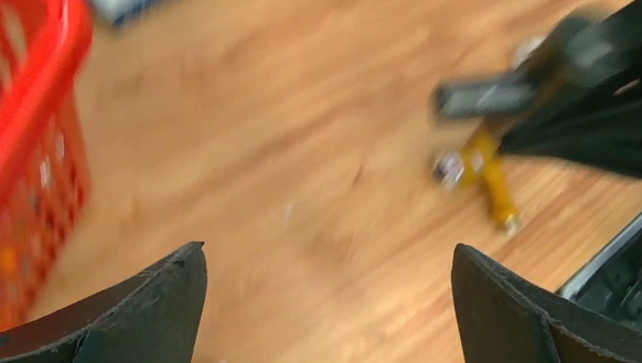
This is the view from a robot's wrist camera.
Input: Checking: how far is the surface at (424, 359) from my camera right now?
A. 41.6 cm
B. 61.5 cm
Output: A
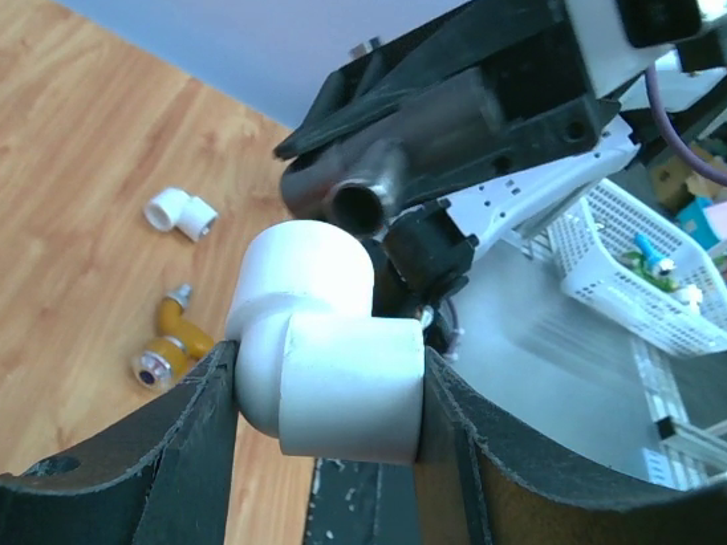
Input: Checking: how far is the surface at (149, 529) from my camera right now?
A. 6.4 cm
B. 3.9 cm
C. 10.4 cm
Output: A
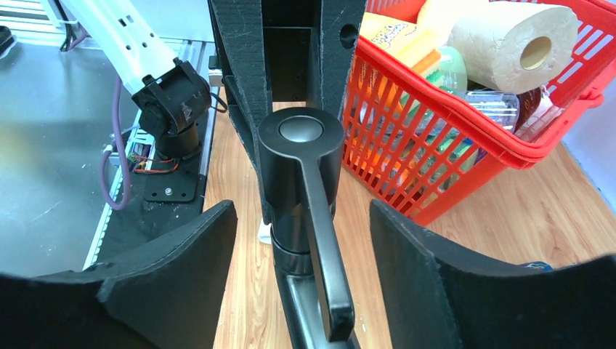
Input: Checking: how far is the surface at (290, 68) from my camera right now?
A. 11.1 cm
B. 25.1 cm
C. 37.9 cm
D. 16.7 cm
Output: D
